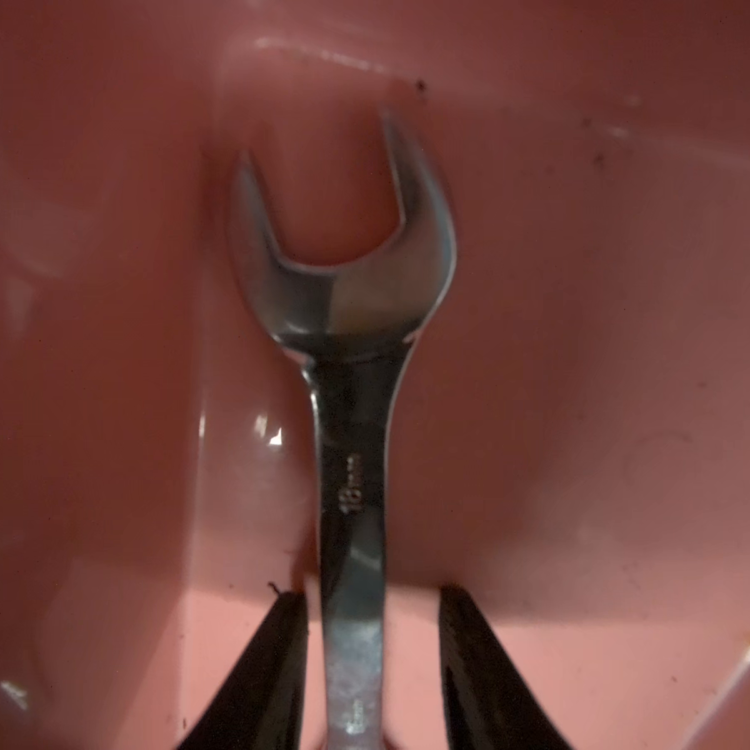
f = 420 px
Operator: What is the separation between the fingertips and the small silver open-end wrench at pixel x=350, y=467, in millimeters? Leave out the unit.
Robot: 38
